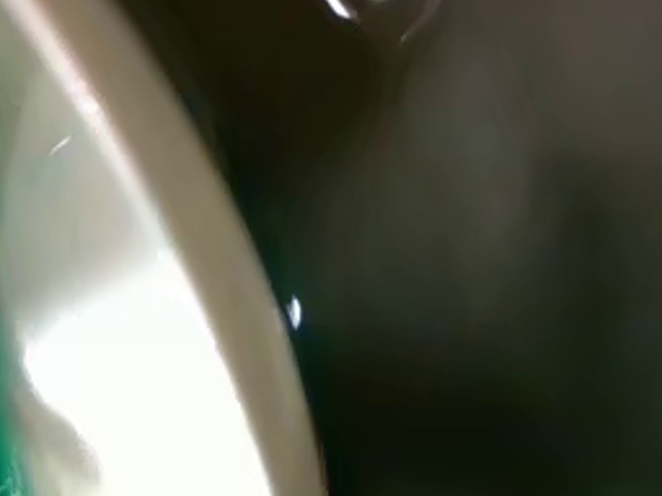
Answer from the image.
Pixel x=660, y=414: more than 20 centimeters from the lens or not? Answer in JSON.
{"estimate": false}
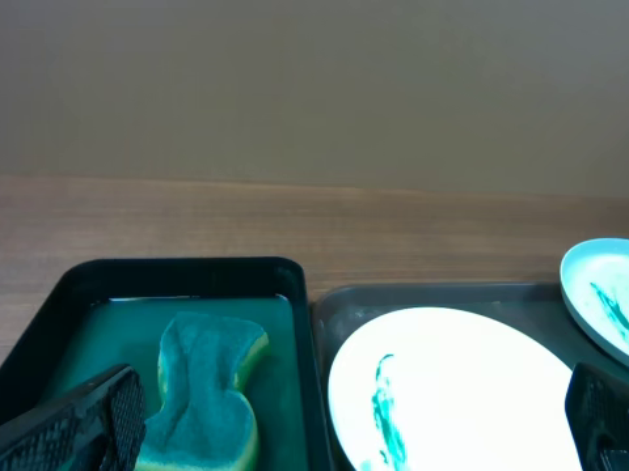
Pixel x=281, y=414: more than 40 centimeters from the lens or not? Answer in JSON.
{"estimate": false}
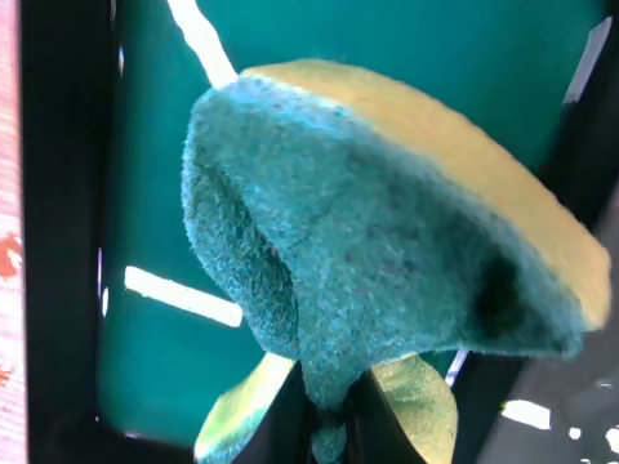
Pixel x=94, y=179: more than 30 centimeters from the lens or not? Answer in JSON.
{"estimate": false}
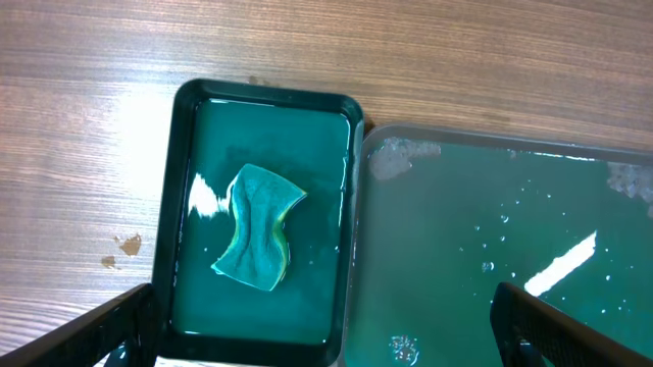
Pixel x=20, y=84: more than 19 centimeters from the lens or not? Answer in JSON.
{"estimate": true}
